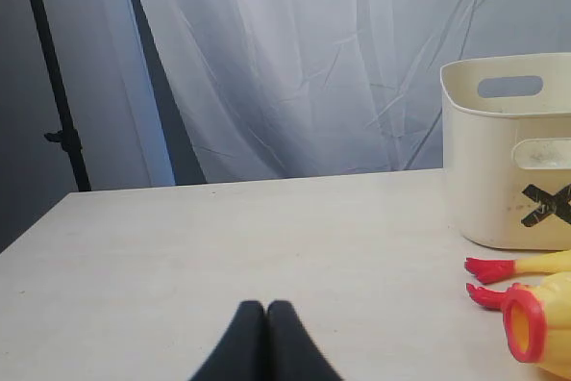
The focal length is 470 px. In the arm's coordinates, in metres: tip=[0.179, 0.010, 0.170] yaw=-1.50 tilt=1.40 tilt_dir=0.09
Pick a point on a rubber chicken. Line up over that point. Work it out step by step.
Rubber chicken: at (535, 311)
Spot straight below the gripper: below the picture
Gap right in the picture ≈ 0.155 m
Gap up in the picture ≈ 0.134 m
Picture right, in the arm's axes = (cos(yaw), sin(yaw)) = (cos(-1.50), sin(-1.50)) = (0.071, -0.997)
Picture up, in the arm's axes = (-sin(yaw), cos(yaw)) = (0.997, 0.071)
Move = gap right × picture right + gap up × picture up = 0.155 × (0.071, -0.997) + 0.134 × (0.997, 0.071) = (0.145, -0.145) m
Goal = tip + move = (0.179, 0.010) + (0.145, -0.145) = (0.324, -0.135) m
Length of the move = √(0.145² + (-0.145)²) = 0.205 m
Lined up already (within 0.02 m)? 0.205 ≥ 0.02, so no
